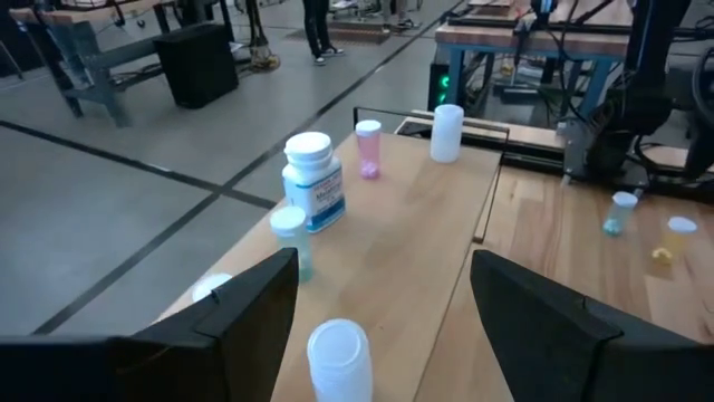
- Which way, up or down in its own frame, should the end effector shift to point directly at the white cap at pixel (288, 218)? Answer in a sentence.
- Move down.
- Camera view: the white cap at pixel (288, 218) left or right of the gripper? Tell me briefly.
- The white cap at pixel (288, 218)? left.
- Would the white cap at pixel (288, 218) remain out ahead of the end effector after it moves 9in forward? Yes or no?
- no
